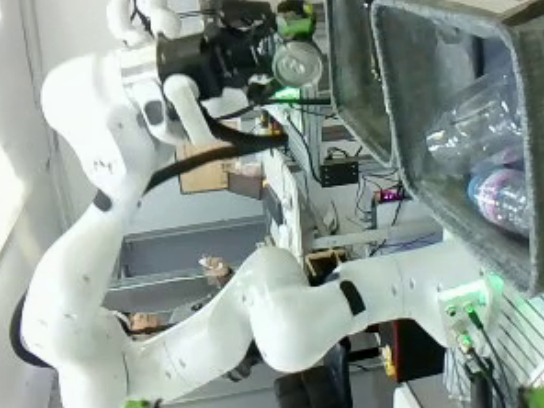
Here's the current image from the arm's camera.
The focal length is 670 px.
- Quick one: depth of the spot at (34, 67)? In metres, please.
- approximately 4.99 m
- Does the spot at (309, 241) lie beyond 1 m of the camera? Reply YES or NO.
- YES
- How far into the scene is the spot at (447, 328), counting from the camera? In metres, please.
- approximately 1.02 m
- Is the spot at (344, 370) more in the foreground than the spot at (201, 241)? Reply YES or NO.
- YES
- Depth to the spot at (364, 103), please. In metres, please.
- approximately 1.04 m
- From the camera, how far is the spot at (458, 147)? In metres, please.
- approximately 0.69 m
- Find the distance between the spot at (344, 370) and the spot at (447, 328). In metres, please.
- approximately 1.94 m
